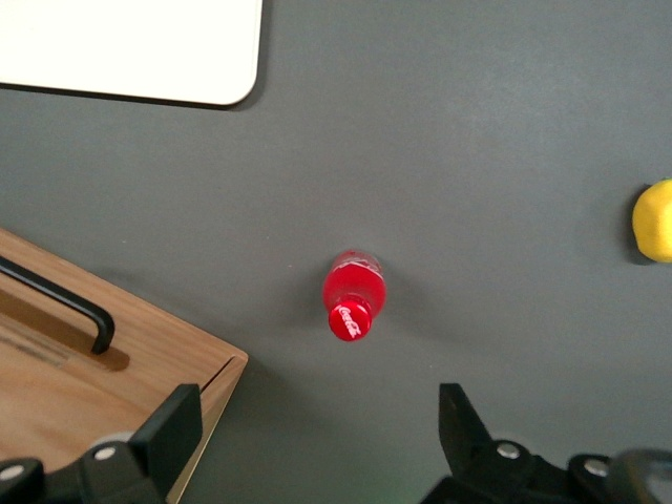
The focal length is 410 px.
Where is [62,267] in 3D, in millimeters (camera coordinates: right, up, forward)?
(-296, -16, 426)

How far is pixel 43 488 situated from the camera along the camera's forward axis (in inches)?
3.65

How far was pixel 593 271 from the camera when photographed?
428 millimetres

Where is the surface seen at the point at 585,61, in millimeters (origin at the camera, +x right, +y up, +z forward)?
(245, 192, 402)

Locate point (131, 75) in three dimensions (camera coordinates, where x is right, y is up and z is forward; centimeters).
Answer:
(-21.8, 18.5, 41.8)

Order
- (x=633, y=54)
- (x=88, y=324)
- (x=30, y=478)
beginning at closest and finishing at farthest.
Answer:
(x=30, y=478) → (x=88, y=324) → (x=633, y=54)

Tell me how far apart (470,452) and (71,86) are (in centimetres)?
50.3

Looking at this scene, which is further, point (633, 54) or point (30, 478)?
point (633, 54)

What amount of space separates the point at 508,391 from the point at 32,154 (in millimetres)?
582

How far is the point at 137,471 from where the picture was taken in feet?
0.287

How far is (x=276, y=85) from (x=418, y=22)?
0.512 feet

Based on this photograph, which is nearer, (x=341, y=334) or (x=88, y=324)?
(x=341, y=334)

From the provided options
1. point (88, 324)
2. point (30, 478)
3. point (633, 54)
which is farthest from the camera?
point (633, 54)

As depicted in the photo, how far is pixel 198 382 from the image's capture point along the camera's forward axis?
0.353 m

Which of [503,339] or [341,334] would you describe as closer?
[341,334]

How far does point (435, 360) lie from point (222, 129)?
0.338 meters

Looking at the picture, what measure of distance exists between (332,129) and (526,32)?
0.710 feet

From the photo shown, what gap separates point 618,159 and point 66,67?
1.909 feet

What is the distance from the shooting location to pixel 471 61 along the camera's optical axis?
406 mm

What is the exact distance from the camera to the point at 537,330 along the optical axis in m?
0.438

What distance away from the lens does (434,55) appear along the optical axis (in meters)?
0.406

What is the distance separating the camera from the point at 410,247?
0.431 meters

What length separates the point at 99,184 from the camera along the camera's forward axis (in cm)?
43.5
